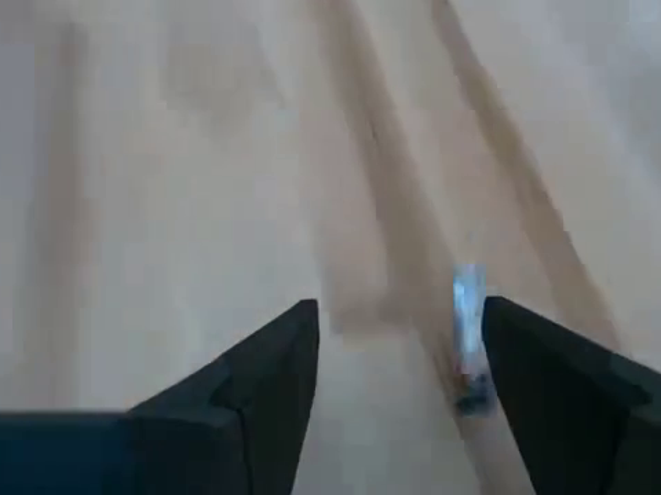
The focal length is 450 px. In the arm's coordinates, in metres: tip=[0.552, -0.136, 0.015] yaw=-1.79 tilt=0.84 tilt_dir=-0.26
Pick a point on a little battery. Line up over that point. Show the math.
Little battery: pixel (470, 337)
Where the gripper would land: (398, 345)
Gap right in the picture ≈ 0.021 m
Gap up in the picture ≈ 0.003 m
Picture right, in the arm's axes = (cos(yaw), sin(yaw)) = (cos(-1.79), sin(-1.79)) = (-0.217, -0.976)
Picture up, in the arm's axes = (-sin(yaw), cos(yaw)) = (0.976, -0.217)
Move = gap right · picture right + gap up · picture up = 0.021 · (-0.217, -0.976) + 0.003 · (0.976, -0.217) = (-0.002, -0.021) m
New position = tip + move = (0.552, -0.136) + (-0.002, -0.021) = (0.550, -0.157) m
Length of the move = √((-0.002)² + (-0.021)²) = 0.021 m
Lined up to begin with (within 0.02 m)? 0.021 ≥ 0.02, so no
